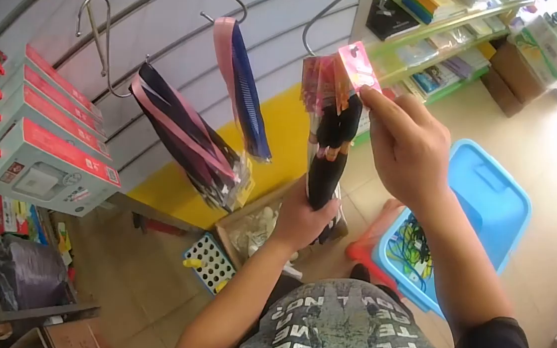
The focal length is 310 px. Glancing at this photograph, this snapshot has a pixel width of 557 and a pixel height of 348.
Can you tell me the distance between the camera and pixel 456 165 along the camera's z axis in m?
0.864

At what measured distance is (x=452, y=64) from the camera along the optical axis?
1481 millimetres

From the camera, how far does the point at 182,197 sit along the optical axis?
0.989 m

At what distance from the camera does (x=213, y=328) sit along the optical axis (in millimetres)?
389

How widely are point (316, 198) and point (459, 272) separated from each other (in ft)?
0.729

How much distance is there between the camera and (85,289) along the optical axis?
1374mm

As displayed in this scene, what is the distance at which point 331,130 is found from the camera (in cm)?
34.5

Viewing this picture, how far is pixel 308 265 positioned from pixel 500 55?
1682 mm

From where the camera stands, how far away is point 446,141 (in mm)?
256

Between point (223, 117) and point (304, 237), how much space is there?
1.252 feet

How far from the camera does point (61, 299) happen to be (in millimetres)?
1299

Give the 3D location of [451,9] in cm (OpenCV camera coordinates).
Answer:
(56.4, -59.3, 82.0)

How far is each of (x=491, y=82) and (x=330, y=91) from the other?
6.429 feet

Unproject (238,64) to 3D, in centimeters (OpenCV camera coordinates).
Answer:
(-5.5, -14.4, 38.0)

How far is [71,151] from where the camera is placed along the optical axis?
0.274 meters

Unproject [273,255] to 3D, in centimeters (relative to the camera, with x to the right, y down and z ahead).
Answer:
(-0.8, 11.4, 42.1)
